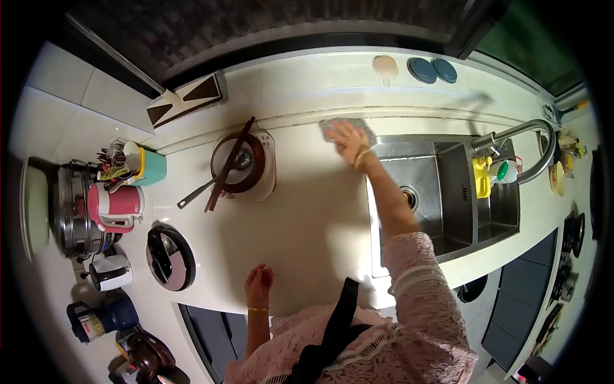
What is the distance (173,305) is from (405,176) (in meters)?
1.126

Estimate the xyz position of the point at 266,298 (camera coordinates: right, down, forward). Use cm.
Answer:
(-9.9, 26.2, 44.0)

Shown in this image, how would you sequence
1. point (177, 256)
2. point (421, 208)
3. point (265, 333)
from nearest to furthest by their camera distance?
point (265, 333) → point (177, 256) → point (421, 208)

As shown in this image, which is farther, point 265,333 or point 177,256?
point 177,256

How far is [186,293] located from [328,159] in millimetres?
714

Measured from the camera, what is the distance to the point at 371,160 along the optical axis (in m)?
0.431

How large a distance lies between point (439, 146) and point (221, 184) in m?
0.779

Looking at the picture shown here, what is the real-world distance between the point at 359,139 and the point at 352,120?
0.072 meters

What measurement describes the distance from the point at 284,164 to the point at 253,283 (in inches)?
12.99

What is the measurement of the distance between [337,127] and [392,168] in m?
0.348

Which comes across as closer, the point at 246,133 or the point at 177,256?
the point at 246,133

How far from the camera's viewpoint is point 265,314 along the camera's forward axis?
0.405 meters

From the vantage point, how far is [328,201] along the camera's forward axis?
0.519 m

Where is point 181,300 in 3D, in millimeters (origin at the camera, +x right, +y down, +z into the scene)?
(-495, 429, 587)

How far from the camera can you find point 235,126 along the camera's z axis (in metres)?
0.572

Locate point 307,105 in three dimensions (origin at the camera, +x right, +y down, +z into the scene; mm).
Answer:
(5, -240, 496)

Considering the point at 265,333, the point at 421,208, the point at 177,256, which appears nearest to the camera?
the point at 265,333

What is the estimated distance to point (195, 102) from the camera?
1.374 feet

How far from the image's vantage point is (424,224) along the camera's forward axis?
27.51 inches

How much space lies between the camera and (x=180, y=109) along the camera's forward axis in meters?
0.424

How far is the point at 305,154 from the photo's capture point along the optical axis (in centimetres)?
55.1

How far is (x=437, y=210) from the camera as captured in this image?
28.10 inches
